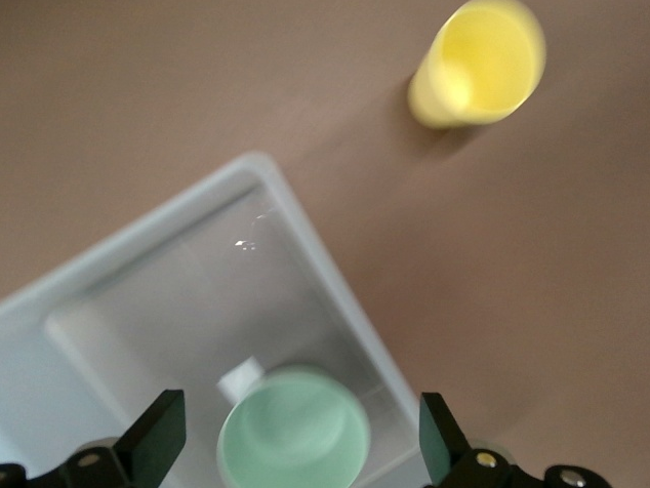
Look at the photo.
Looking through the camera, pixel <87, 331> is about 33.5 cm away.
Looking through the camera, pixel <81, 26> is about 31.1 cm away.
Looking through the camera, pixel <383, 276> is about 35.8 cm away.
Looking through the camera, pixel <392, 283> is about 35.9 cm away.
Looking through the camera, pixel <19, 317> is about 32.8 cm away.
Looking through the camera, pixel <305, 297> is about 35.1 cm away.
